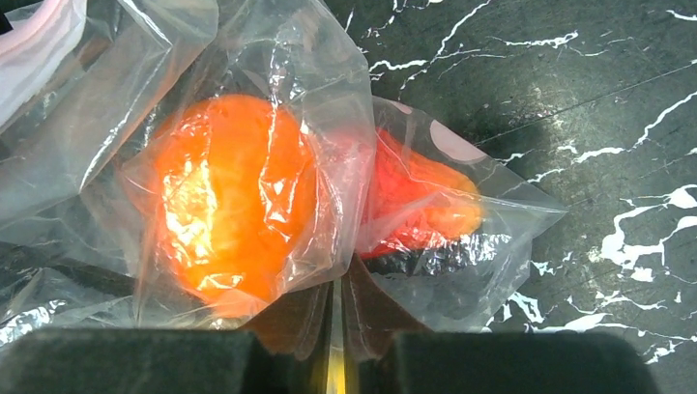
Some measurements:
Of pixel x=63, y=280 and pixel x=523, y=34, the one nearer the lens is pixel x=63, y=280.
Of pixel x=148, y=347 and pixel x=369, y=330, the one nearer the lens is pixel x=148, y=347.
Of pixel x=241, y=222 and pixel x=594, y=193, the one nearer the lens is pixel x=241, y=222.
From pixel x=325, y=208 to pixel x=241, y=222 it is 2.7cm.
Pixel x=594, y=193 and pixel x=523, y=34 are 7.4cm apart.
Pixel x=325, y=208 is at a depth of 13.1cm.
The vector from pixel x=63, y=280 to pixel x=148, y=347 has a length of 9.1cm.
